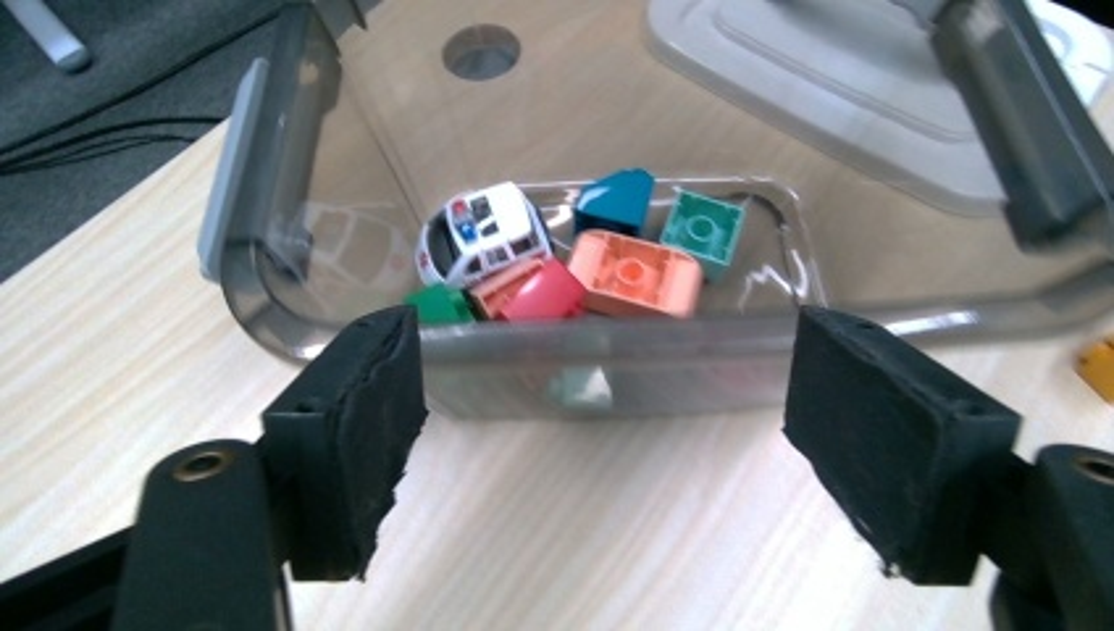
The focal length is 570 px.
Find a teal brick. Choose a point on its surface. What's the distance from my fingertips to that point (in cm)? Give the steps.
Where the fingertips would meet: at (604, 353), depth ≈ 11.4 cm
Teal brick: at (705, 227), depth ≈ 27.0 cm
Ahead = object depth − fingertip depth = 27.0 − 11.4 = 15.6 cm
Right of the fingertips ≈ 6.1 cm
Down from the fingertips ≈ -4.9 cm
Distance = √(ahead² + right² + down²) = √(15.6² + 6.1² + (-4.9)²) = 17.5 cm
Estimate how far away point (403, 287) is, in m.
0.27
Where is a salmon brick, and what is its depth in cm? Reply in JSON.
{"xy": [634, 274], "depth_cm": 26.2}
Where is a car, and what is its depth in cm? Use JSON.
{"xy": [484, 235], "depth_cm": 25.2}
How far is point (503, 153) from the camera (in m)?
0.32
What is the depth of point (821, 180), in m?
0.31
